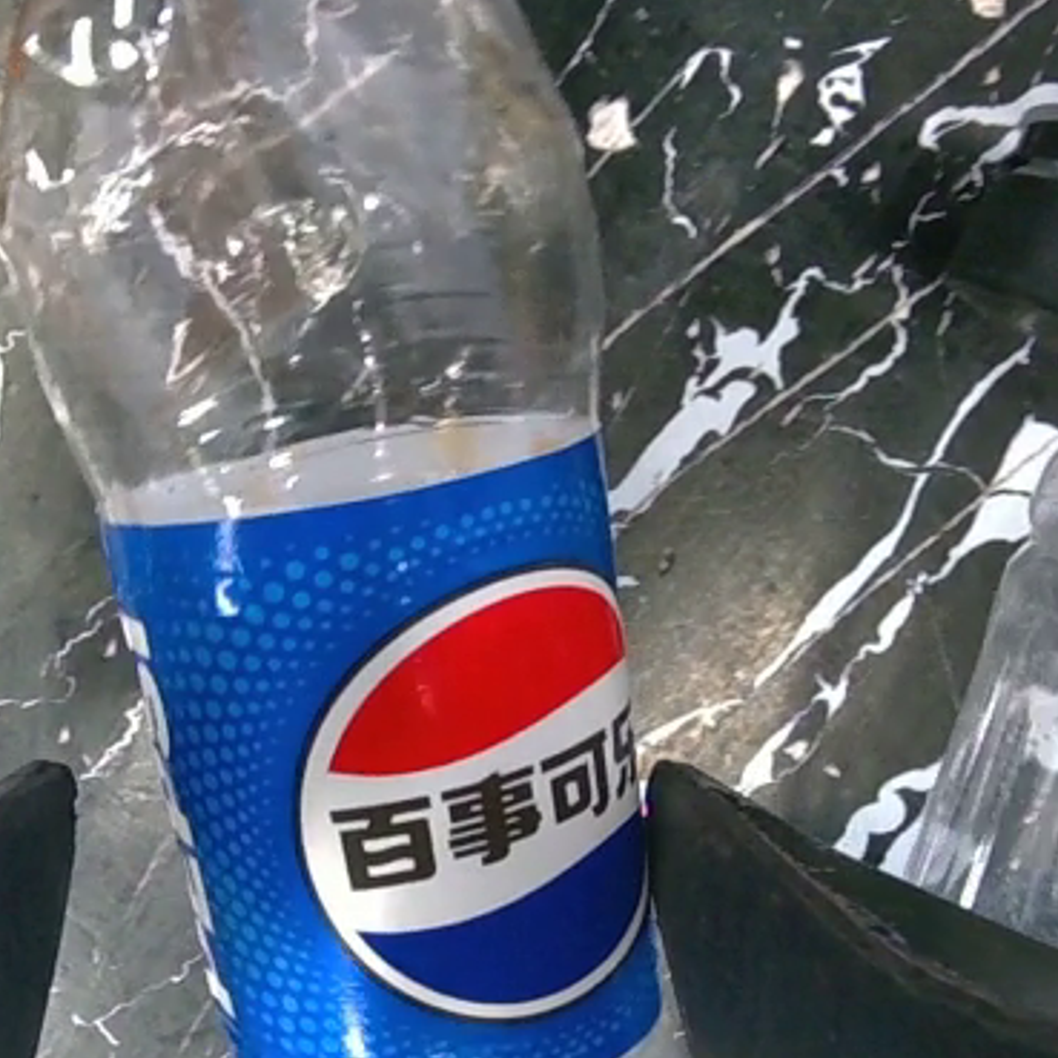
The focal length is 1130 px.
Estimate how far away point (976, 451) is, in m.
0.161
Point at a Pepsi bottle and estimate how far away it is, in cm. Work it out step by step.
Location: (187, 167)
Opposite edges: (138, 662), (617, 611)
Span in pixels = sqrt((617 - 138)**2 + (662 - 611)**2) = 482 px
Physical span ~ 5.0 cm
Depth = focal length * physical span / span in pixels = 1130 * 5.0 / 482 = 11.7 cm
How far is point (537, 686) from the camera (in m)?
0.112
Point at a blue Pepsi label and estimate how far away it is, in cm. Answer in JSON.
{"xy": [385, 683], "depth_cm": 10.8}
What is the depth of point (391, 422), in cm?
10.4
